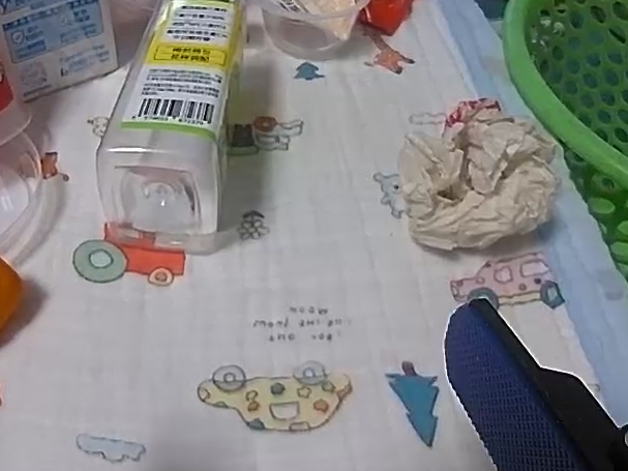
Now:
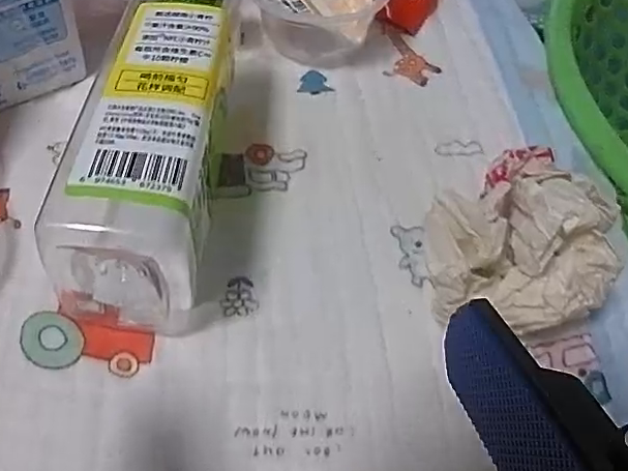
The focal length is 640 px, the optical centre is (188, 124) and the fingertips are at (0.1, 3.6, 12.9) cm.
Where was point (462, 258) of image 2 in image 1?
[429, 179]
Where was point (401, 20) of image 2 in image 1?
[380, 23]
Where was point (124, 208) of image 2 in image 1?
[165, 135]
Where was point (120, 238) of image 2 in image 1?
[162, 158]
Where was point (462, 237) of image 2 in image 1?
[429, 166]
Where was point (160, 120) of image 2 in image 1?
[191, 79]
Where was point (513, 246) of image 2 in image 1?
[470, 174]
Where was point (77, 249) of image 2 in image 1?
[128, 170]
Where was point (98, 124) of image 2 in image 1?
[142, 83]
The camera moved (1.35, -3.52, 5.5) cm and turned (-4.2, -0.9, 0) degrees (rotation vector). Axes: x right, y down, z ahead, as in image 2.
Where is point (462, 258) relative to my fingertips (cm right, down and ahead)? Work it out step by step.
Match in image 1: (429, 179)
Lens distortion: large, but it has little effect on this depth
Without the rotation = (429, 179) rotated by (4.2, 0.9, 0) degrees = (440, 132)
Parallax in y = 132 - 258 = -126 px
Pixels from centre = 132 - 124 = 8 px
Depth = (focal length * move down - pixels from centre * move ahead) / parallax = (640 * (-3.52) - 8 * 5.5) / (-126) = (-2252.8 - 44) / (-126) = -2296.8 / (-126) = 18.2 cm
Right of the camera ~ 8.5 cm
Down from the camera ~ 4.1 cm
Offset = (right, down, depth) - fingertips = (8.5, 4.1, 18.2) - (0.1, 3.6, 12.9) = (8.4, 0.5, 5.3) cm
Between the fingers? no
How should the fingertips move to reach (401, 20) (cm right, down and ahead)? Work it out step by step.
Match in image 1: (380, 23)
Lens distortion: small
Without the rotation = (380, 23) rotated by (4.2, 0.9, 0) degrees = (394, -26)
Parallax in y = -26 - 20 = -46 px
Pixels from centre = -26 - 124 = -150 px
Depth = (focal length * move down - pixels from centre * move ahead) / parallax = (640 * (-3.52) - (-150) * 5.5) / (-46) = (-2252.8 - (-825)) / (-46) = -1427.8 / (-46) = 31.0 cm
Right of the camera ~ 10.9 cm
Down from the camera ~ -5.3 cm
Offset = (right, down, depth) - fingertips = (10.9, -5.3, 31.0) - (0.1, 3.6, 12.9) = (10.8, -8.9, 18.1) cm
Between the fingers? no
